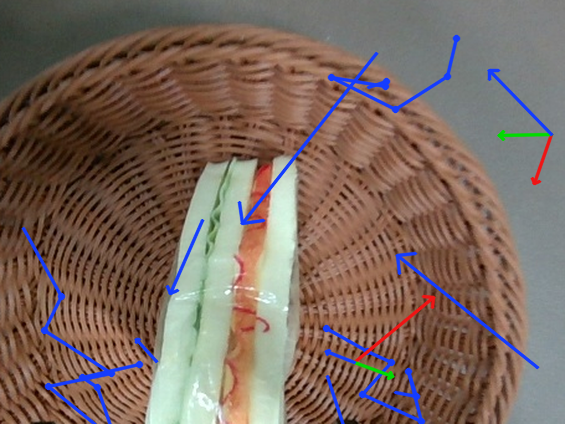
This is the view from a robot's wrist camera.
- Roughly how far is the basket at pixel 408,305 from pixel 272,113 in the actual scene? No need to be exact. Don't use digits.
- Thirteen centimetres.
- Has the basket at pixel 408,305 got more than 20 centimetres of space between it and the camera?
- Yep.
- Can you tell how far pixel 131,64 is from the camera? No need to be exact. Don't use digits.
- Twenty-two centimetres.
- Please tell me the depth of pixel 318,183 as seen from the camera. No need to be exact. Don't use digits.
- Twenty-six centimetres.
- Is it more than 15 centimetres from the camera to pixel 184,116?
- Yep.
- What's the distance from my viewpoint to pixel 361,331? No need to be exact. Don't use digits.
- Twenty-seven centimetres.
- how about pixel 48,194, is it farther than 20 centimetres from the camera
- Yep.
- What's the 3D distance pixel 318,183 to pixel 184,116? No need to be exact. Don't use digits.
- Eight centimetres.
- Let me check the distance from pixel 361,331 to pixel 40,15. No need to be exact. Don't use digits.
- Twenty-five centimetres.
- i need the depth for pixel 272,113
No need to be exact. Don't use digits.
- Twenty-five centimetres.
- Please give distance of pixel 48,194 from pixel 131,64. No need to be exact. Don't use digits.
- Nine centimetres.
